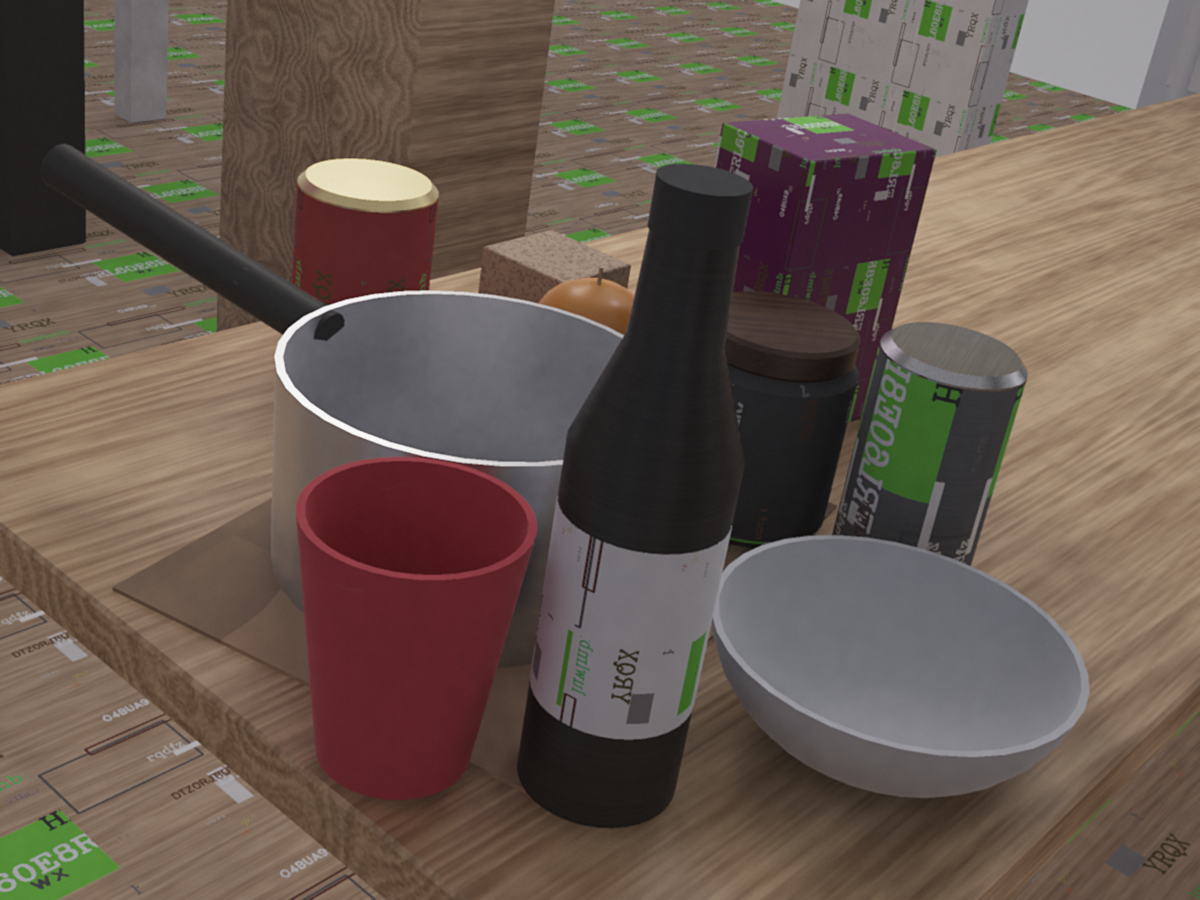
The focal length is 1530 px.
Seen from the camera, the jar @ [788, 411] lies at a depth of 69.7 cm.
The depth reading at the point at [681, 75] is 449.1 cm.
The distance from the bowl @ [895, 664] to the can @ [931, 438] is 9.9 cm.
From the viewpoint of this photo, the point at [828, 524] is 77.3 cm away.
